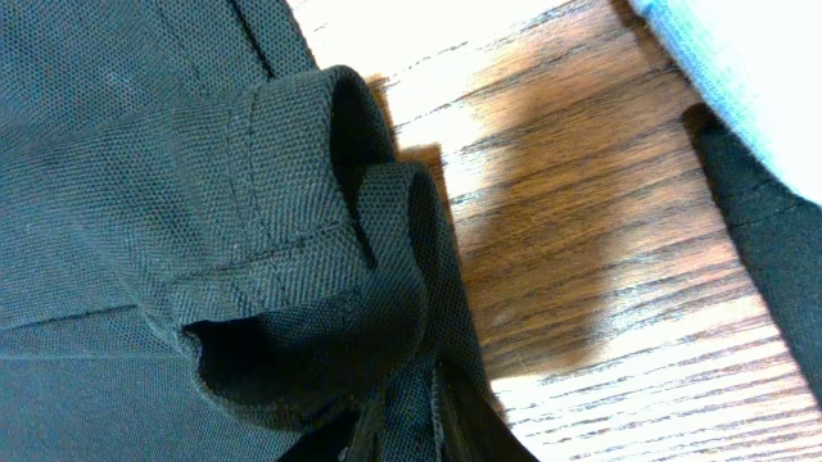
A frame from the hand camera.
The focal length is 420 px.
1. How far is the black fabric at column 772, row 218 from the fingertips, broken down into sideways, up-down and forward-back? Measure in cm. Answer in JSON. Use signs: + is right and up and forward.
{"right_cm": 6.3, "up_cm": 4.3, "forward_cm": -0.6}
